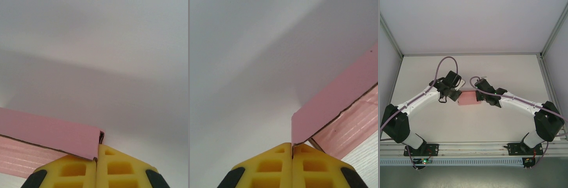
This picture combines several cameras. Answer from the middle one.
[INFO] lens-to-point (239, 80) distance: 22.2 cm
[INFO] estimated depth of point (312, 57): 20.5 cm
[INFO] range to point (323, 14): 20.3 cm
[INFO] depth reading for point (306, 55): 20.6 cm
